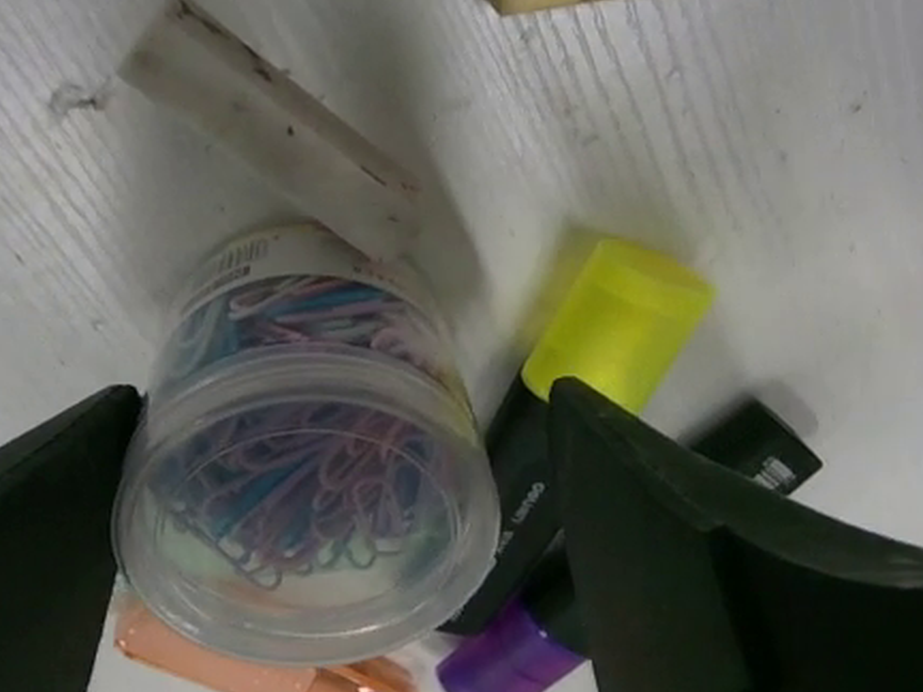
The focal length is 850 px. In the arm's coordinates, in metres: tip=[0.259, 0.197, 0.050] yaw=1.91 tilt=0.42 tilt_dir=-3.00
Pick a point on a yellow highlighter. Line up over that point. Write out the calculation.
Yellow highlighter: pixel (633, 306)
Spot straight below the gripper: (344, 399)
Offset right in the picture ~ 0.055 m
Offset up in the picture ~ 0.010 m
Picture right, in the arm's axes = (cos(yaw), sin(yaw)) = (cos(1.91), sin(1.91)) = (-0.333, 0.943)
Picture up, in the arm's axes = (-sin(yaw), cos(yaw)) = (-0.943, -0.333)
Move = offset right * picture right + offset up * picture up = 0.055 * (-0.333, 0.943) + 0.010 * (-0.943, -0.333) = (-0.028, 0.049) m
Goal = tip + move = (0.259, 0.197) + (-0.028, 0.049) = (0.231, 0.246) m
Distance to move = sqrt((-0.028)**2 + 0.049**2) = 0.056 m
Lined up already (within 0.02 m)? 0.056 >= 0.02, so no
